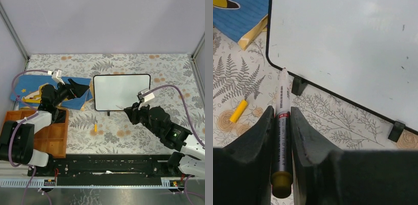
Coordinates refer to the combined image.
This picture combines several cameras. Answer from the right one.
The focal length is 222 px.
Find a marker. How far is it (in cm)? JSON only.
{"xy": [282, 94], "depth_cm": 16.4}
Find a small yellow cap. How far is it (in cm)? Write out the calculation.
Location: (238, 111)
Opposite edges: (231, 121), (245, 101)
Size in pixels = √((245 − 231)² + (121 − 101)²) = 24 px
True size ≈ 4.2 cm
Distance = focal length × true size / size in pixels = 222 × 4.2 / 24 = 38.9 cm
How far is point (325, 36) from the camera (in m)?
0.306
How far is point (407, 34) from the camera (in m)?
0.246
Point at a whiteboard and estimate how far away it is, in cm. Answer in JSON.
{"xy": [383, 36], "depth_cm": 26.2}
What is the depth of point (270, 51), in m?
0.378
